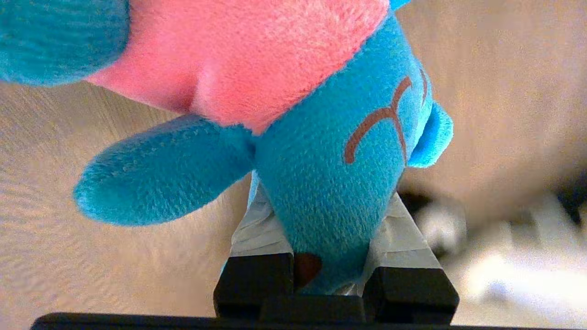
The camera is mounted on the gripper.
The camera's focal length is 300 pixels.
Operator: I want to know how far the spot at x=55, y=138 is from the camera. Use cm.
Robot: 46 cm
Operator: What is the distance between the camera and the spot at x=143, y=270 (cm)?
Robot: 62 cm
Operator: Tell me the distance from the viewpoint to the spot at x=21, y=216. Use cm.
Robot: 48 cm
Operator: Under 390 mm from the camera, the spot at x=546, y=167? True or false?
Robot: false
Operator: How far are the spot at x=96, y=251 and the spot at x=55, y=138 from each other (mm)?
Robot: 229 mm
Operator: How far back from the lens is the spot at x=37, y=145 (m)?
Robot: 0.45 m
